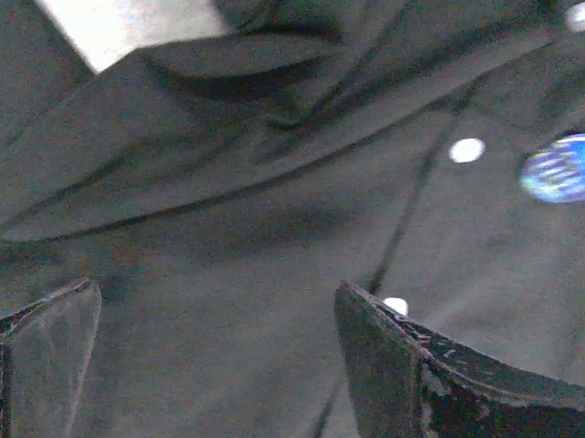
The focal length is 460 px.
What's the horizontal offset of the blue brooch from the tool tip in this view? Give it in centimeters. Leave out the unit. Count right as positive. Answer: +17.6
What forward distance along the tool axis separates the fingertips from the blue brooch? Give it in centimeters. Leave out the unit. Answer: 8.8
